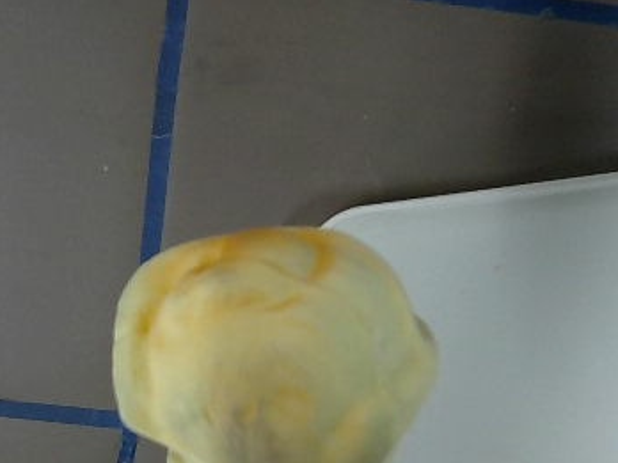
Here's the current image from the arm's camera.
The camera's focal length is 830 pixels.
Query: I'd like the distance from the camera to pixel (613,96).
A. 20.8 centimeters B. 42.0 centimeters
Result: B
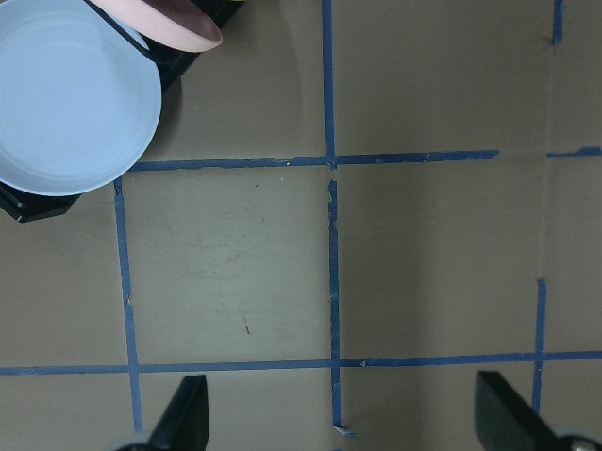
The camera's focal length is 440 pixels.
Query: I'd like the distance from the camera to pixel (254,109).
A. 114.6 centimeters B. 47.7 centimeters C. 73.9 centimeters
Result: B
